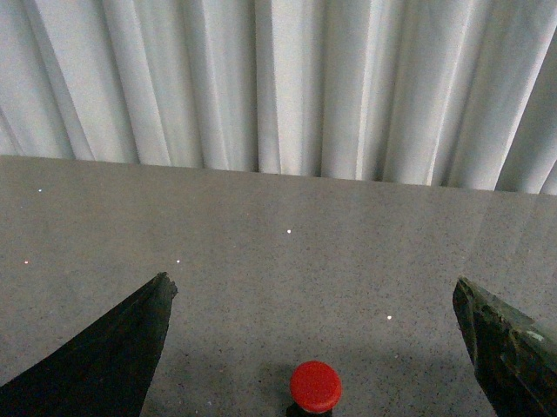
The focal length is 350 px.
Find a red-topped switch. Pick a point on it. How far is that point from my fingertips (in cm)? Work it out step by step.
Where the fingertips would meet: at (308, 286), depth: about 10.2 cm
Red-topped switch: at (315, 384), depth: about 23.0 cm
Forward = object depth - fingertip depth = 23.0 - 10.2 = 12.8 cm
Right of the fingertips: about 1.6 cm
Down from the fingertips: about 9.2 cm
Straight-line distance = sqrt(forward^2 + right^2 + down^2) = sqrt(12.8^2 + 1.6^2 + 9.2^2) = 15.8 cm
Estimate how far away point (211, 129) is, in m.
0.704
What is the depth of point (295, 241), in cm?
52.7
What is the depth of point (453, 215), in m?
0.583
